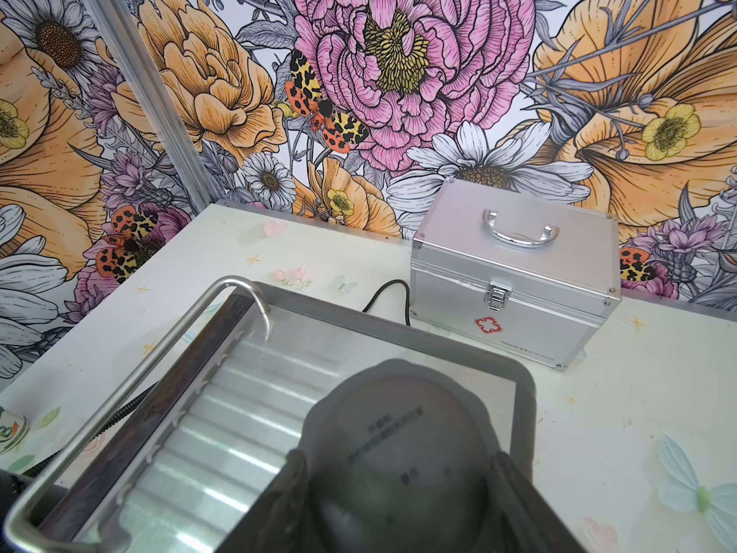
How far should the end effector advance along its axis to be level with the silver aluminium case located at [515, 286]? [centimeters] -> 29.8 cm
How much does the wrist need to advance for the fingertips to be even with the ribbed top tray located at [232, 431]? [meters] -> 0.049 m
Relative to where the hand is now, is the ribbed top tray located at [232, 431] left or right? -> left
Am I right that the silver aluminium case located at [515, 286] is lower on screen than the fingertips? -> no
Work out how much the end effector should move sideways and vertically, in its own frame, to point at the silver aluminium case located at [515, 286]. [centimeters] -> right by 14.7 cm / down by 8.8 cm
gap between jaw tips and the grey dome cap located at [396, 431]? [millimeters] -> 9 mm
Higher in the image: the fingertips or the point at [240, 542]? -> the fingertips
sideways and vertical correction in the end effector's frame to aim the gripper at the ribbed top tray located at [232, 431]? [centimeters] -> left by 8.7 cm / down by 4.4 cm
